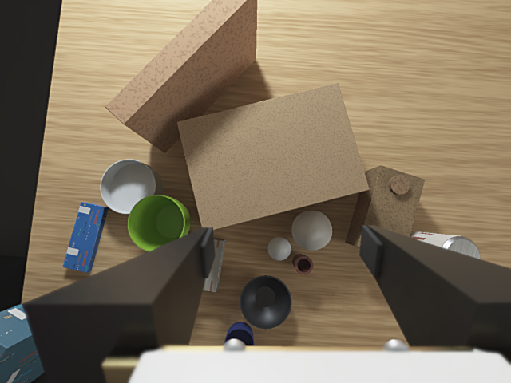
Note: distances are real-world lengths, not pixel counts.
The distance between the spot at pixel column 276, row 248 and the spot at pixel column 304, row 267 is 7 centimetres.
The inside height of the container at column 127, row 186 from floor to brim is 3 centimetres.
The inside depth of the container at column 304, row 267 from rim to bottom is 4 centimetres.
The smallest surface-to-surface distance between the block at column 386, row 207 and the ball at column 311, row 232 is 4 centimetres.
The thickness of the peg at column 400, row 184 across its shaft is 3 centimetres.
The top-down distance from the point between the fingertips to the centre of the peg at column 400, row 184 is 23 centimetres.
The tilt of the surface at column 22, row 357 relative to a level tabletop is 90°.
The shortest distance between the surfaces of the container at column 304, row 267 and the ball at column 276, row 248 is 1 centimetre.
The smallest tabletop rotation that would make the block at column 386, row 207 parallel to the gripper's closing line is 71°.
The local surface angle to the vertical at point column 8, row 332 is 0°.
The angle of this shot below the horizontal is 85°.
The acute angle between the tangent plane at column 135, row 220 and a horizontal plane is 88°.
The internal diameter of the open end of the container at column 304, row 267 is 2 centimetres.
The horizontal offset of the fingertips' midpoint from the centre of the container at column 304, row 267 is 10 centimetres.
